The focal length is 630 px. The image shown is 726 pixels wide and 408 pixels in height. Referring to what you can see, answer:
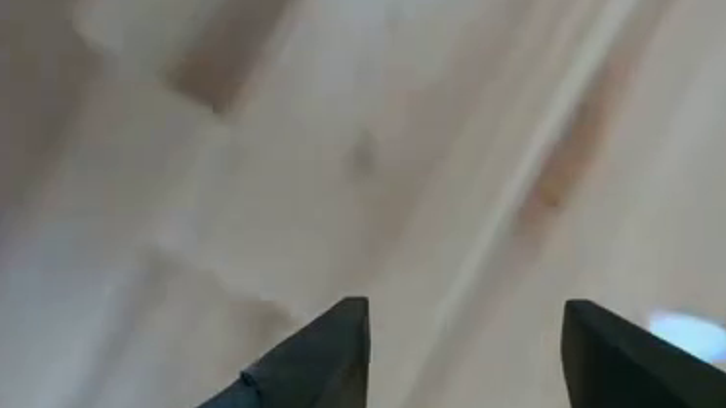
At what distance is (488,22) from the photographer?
194mm

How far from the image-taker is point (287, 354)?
81mm

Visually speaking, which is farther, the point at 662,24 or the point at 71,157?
the point at 662,24

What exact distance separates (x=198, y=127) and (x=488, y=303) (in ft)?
0.354

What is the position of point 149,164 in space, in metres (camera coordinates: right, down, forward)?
(-0.059, -0.011, 0.182)

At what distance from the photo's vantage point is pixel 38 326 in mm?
184

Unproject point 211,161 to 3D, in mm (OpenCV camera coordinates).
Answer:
(-43, -12, 185)

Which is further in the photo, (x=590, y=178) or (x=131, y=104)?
(x=590, y=178)

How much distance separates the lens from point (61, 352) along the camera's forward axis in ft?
0.610

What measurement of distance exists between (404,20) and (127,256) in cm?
10.5

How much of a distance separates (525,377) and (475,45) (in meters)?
0.115

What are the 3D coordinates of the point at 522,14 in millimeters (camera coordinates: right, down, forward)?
(50, -59, 195)

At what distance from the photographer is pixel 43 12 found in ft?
0.559

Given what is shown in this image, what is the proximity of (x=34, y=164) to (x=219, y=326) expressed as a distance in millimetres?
67

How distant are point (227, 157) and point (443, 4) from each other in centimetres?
7.8

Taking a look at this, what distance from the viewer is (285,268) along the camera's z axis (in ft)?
0.639

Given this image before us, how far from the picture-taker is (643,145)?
21.2 cm

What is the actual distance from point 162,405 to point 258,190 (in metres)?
0.071

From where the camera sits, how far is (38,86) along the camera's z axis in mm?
173

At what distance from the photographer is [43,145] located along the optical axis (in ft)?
0.577

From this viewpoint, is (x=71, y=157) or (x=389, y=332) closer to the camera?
(x=71, y=157)
